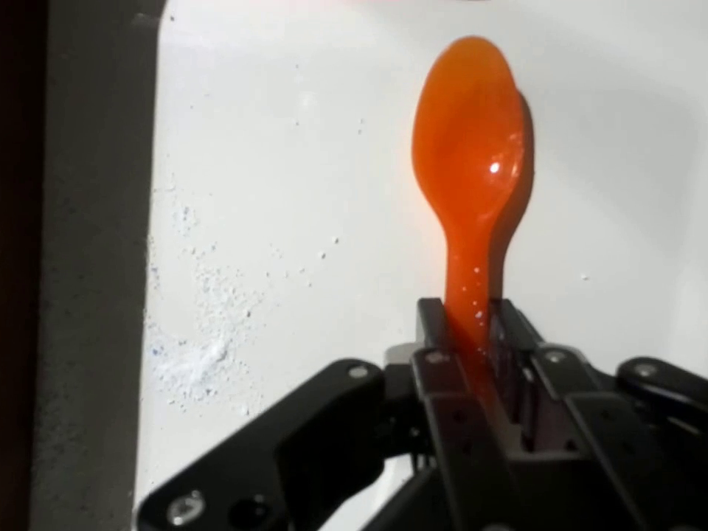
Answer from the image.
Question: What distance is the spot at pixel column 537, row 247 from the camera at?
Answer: roughly 17.5cm

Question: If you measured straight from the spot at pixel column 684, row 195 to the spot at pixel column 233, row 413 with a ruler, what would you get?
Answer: roughly 16.4cm

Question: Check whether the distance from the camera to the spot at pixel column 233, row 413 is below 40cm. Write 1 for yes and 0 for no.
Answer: 1

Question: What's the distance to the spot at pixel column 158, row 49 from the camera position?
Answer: roughly 17.1cm

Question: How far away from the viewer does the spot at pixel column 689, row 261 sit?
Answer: roughly 17.3cm

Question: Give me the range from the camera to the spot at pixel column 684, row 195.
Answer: roughly 17.2cm

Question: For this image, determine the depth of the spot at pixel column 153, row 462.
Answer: roughly 18.2cm

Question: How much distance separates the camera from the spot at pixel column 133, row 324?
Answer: roughly 17.8cm

